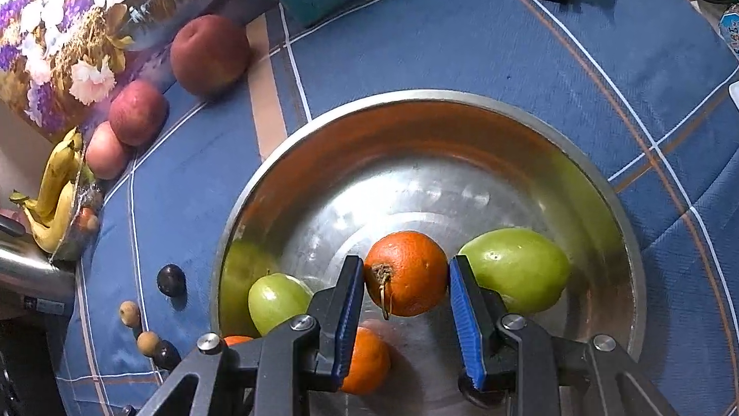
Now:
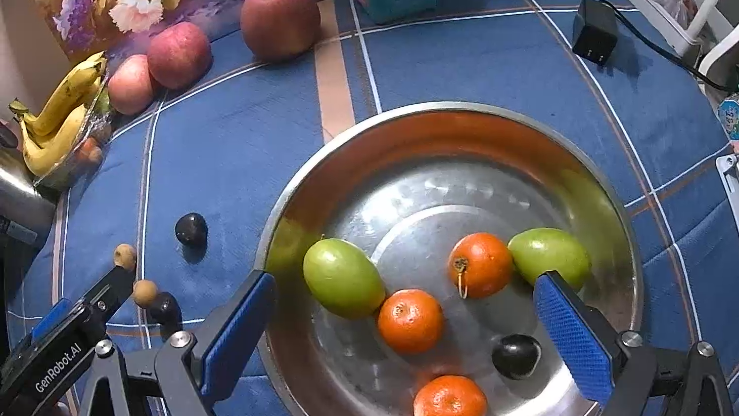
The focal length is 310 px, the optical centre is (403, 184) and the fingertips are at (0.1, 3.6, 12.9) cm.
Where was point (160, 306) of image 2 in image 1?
[160, 354]
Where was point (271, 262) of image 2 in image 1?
[225, 307]
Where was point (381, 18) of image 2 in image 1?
[308, 20]
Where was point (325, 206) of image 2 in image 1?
[269, 239]
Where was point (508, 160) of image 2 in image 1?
[456, 149]
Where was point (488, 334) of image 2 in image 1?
[453, 357]
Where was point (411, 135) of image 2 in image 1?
[336, 146]
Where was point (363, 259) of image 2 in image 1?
[297, 295]
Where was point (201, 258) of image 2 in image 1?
[185, 304]
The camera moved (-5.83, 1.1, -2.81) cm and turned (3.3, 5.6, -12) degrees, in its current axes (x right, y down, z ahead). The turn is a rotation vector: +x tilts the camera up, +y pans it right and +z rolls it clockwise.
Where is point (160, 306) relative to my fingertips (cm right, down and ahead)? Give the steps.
In image 1: (160, 354)
Lens distortion: too large to triangulate
Depth ≈ 16.7 cm
Right of the camera ≈ -18.3 cm
Down from the camera ≈ 9.1 cm
From the fingertips = (right, down, depth) − fingertips = (-18.3, 9.1, 16.7) − (0.1, 3.6, 12.9) = (-18.4, 5.5, 3.8) cm
Would the fingertips close on that exact spot? no
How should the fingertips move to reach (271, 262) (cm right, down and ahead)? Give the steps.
In image 1: (225, 307)
Lens distortion: too large to triangulate
Depth ≈ 16.8 cm
Right of the camera ≈ -7.8 cm
Down from the camera ≈ 4.6 cm
From the fingertips = (right, down, depth) − fingertips = (-7.8, 4.6, 16.8) − (0.1, 3.6, 12.9) = (-7.9, 1.0, 3.9) cm
Would the fingertips close on that exact spot? no
